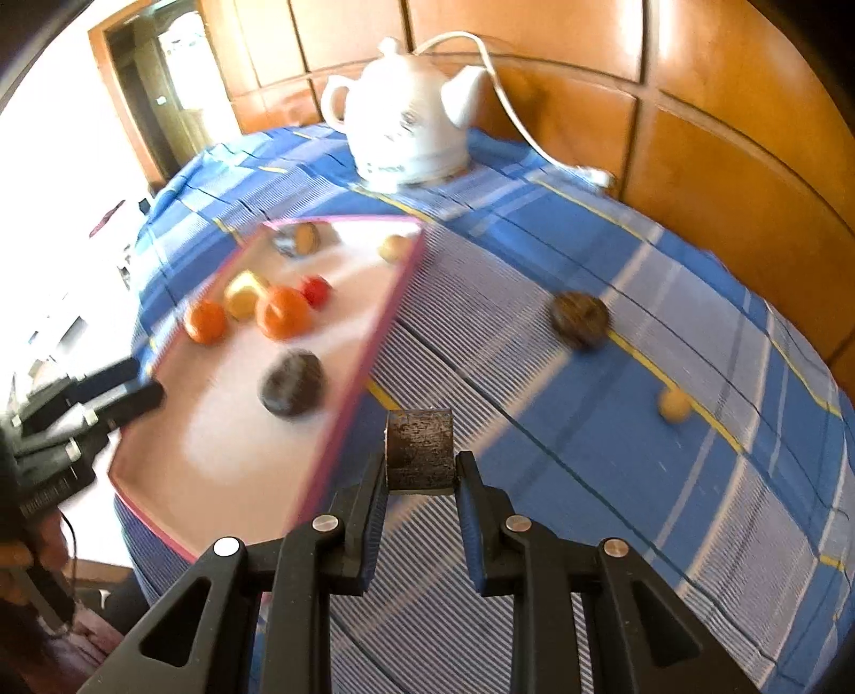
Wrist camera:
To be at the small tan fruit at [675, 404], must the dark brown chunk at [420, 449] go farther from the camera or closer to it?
Farther
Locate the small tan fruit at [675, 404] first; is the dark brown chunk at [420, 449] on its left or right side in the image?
Left
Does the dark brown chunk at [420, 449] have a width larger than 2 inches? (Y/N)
N
